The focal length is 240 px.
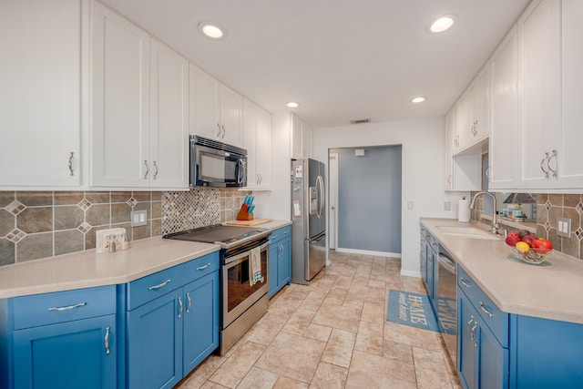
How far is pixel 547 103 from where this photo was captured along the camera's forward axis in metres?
1.23

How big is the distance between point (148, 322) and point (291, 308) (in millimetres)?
1679

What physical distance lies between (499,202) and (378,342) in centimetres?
189

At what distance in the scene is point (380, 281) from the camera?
3.48m

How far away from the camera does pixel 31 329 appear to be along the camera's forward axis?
42.1 inches

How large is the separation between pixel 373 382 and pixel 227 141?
244 centimetres

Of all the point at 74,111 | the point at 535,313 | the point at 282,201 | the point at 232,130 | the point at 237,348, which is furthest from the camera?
the point at 282,201

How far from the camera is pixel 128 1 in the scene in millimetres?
1421

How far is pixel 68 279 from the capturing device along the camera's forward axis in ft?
3.80

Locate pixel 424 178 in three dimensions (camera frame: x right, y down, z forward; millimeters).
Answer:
(2010, -247, 3629)

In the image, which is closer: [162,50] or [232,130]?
[162,50]

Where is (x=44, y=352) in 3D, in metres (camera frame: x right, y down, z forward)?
(-1.12, 0.72, 1.09)

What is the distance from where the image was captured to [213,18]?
5.11 ft

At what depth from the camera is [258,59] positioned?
80.4 inches

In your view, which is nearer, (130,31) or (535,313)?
(535,313)

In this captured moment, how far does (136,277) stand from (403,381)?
187 centimetres

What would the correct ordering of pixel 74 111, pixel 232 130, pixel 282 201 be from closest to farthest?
1. pixel 74 111
2. pixel 232 130
3. pixel 282 201

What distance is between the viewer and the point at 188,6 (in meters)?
1.46

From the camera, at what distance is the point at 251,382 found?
5.52 ft

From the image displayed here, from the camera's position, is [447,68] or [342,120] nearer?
[447,68]

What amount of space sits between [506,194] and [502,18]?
63.6 inches

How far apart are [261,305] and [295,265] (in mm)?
1005

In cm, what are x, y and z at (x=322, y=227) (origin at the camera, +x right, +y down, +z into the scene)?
(51, 54, 395)
